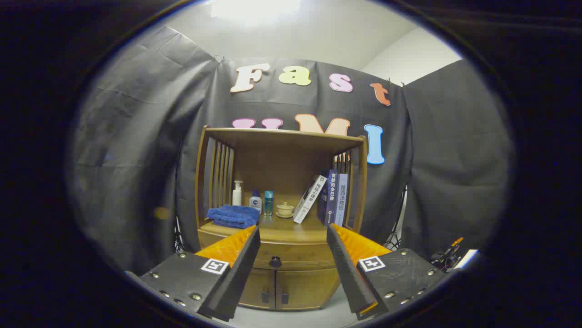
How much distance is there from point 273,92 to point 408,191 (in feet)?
4.18

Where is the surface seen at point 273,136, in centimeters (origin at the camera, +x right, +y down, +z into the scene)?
(-6.8, -12.7, 47.8)

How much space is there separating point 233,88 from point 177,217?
3.572 feet

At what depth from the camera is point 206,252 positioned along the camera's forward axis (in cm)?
7.3

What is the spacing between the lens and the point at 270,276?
1.256 feet

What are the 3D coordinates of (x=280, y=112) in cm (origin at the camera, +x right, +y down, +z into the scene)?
(-8.2, -40.3, 85.5)

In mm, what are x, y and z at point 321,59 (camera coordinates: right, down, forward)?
(266, -1237, 1046)

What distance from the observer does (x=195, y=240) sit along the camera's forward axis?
2.328ft

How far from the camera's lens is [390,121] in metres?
0.90

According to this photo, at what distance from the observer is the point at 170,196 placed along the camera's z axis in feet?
2.16

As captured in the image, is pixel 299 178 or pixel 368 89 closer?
pixel 299 178

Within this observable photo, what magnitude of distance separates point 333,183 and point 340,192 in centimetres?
5.4

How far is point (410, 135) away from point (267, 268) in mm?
1324

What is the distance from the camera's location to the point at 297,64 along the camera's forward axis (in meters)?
0.89

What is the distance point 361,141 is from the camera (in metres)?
0.46

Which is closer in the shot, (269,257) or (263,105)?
(269,257)

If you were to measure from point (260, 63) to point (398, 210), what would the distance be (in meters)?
1.71

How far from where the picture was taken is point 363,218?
85.6 cm

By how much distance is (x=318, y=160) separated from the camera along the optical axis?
0.78 metres

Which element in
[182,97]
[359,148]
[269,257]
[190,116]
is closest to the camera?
[269,257]

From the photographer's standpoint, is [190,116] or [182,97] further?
[190,116]

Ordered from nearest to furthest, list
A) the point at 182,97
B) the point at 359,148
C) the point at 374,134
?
the point at 359,148 < the point at 182,97 < the point at 374,134

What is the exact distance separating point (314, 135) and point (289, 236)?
383mm
